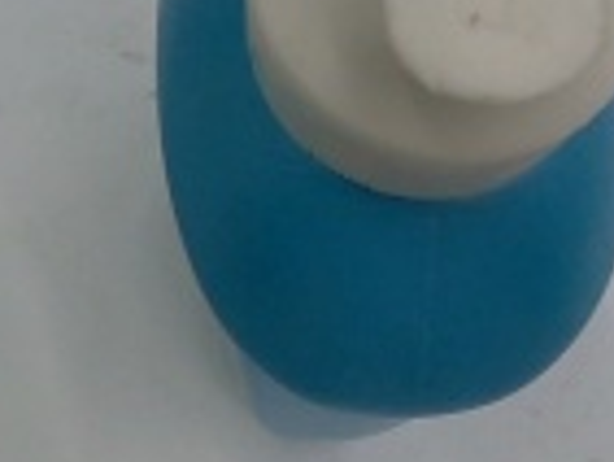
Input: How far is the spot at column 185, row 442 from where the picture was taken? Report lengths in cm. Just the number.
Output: 25.1
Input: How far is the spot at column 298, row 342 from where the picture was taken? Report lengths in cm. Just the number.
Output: 9.6
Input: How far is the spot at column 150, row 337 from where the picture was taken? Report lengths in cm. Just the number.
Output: 25.7
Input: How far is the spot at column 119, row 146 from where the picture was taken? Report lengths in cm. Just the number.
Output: 26.8
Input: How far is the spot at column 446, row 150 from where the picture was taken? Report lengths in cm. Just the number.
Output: 7.3
